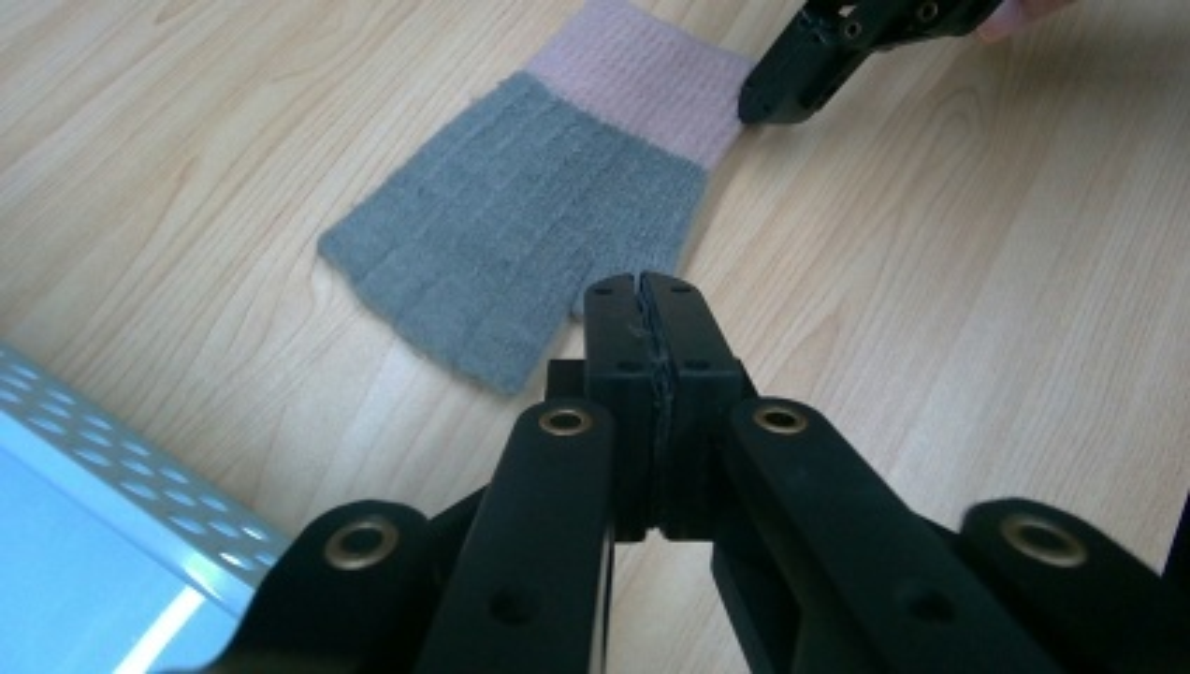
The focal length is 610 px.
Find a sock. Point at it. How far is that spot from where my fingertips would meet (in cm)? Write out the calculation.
Where the fingertips would meet: pixel (647, 377), depth ≈ 11.4 cm
Sock: pixel (543, 212), depth ≈ 21.2 cm
Ahead = object depth - fingertip depth = 21.2 - 11.4 = 9.8 cm
Right of the fingertips ≈ -2.8 cm
Down from the fingertips ≈ -5.1 cm
Distance = √(ahead² + right² + down²) = √(9.8² + (-2.8)² + (-5.1)²) = 11.4 cm
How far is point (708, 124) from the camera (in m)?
0.222
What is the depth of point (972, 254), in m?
0.221
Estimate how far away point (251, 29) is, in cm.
25.2
